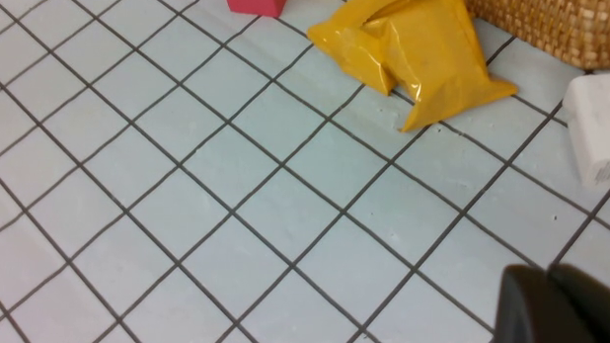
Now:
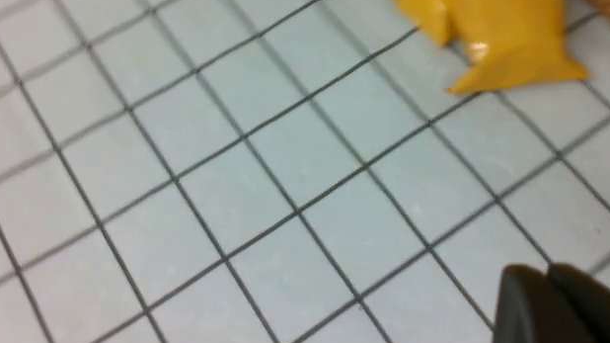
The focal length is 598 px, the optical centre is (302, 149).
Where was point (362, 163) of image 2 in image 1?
[340, 210]
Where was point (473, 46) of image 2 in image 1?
[411, 89]
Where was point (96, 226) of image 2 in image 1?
[116, 322]
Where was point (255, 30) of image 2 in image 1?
[224, 118]
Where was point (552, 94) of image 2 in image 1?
[490, 113]
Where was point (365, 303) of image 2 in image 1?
[369, 332]
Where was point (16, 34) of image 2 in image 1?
[16, 170]
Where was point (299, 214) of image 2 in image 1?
[294, 267]
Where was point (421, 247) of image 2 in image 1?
[407, 270]
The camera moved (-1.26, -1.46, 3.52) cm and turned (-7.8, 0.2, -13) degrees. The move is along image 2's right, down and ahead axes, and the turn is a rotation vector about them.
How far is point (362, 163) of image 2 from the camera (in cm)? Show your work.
Same point in image 1: (340, 210)
Lens distortion: small
With the camera's turn undone = (340, 210) rotated by (7.8, -0.2, 13) degrees = (332, 136)
Disparity in x = 332 - 362 = -30 px
Pixels from centre = 332 - 302 = 30 px
Depth = (focal length * move right - pixels from centre * move ahead) / disparity = (598 * (-1.26) - 30 * 3.52) / (-30) = (-753.48 - 105.6) / (-30) = -859.08 / (-30) = 28.6 cm
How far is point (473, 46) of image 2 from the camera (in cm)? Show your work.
Same point in image 1: (411, 89)
Lens distortion: small
With the camera's turn undone = (411, 89) rotated by (7.8, -0.2, 13) degrees = (431, 33)
Disparity in x = 431 - 473 = -42 px
Pixels from centre = 431 - 302 = 129 px
Depth = (focal length * move right - pixels from centre * move ahead) / disparity = (598 * (-1.26) - 129 * 3.52) / (-42) = (-753.48 - 454.08) / (-42) = -1207.56 / (-42) = 28.8 cm
